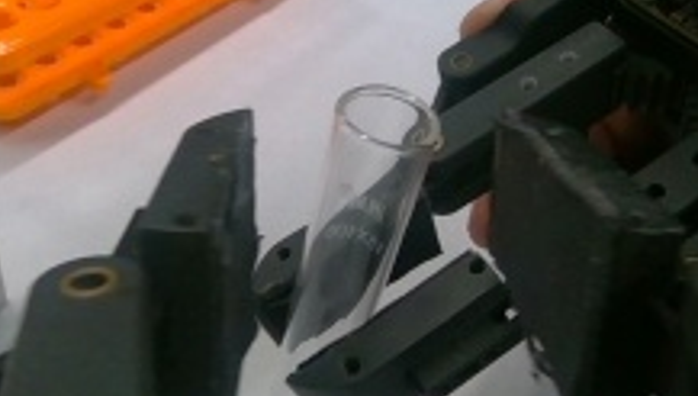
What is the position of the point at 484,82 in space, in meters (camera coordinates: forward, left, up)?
(0.149, -0.028, 0.025)

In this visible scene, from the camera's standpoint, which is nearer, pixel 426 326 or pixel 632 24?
pixel 426 326

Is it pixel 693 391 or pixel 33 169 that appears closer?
pixel 693 391

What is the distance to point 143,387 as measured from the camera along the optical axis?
58 millimetres

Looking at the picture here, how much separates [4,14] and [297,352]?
0.713 feet

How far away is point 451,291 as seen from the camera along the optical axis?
12.0 centimetres

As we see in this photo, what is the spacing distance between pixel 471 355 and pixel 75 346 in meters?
0.078

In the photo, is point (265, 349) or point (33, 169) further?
point (33, 169)

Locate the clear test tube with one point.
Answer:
[355, 255]

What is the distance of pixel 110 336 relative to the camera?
0.207ft

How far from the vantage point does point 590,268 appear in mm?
75

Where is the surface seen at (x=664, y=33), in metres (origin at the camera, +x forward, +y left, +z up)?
(0.136, -0.060, 0.032)

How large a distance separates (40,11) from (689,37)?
243 millimetres

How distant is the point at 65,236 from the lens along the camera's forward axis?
0.258 metres

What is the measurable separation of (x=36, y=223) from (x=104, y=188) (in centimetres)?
3.1

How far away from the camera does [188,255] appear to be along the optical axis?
7.5 centimetres

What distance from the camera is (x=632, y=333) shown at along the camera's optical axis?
76mm

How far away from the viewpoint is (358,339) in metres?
0.121
